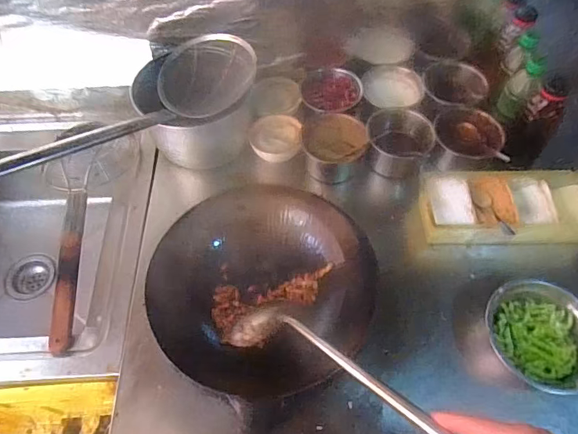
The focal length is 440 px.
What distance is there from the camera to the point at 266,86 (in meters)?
0.964

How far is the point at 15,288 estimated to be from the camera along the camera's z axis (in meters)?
1.008

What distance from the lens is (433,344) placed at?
701 millimetres

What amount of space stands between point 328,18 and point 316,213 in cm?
40.1

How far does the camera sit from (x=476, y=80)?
91.2cm

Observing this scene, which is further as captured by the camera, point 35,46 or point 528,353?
point 35,46

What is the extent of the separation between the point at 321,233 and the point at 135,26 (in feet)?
1.776

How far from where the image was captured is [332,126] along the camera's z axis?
0.880m

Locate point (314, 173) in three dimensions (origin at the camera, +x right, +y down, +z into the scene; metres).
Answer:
(0.052, -0.088, 0.877)

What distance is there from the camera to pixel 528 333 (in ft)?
2.161

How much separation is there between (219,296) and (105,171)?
13.70 inches

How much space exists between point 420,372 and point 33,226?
98.2 centimetres

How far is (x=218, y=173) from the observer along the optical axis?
35.95 inches

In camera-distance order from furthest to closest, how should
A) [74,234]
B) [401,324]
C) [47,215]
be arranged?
[47,215], [74,234], [401,324]

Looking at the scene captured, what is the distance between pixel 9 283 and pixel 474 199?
1.023m

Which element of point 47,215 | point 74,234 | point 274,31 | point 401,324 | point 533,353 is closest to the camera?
point 533,353

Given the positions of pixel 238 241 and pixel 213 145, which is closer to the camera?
pixel 238 241

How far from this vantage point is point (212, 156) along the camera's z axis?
89.9 centimetres

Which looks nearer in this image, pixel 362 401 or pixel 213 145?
pixel 362 401

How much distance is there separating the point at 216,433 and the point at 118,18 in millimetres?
762

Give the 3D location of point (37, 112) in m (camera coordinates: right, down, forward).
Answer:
(-0.561, -0.234, 0.972)

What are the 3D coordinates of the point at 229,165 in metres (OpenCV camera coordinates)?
(-0.124, -0.107, 0.911)

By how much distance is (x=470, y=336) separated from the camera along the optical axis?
2.338ft
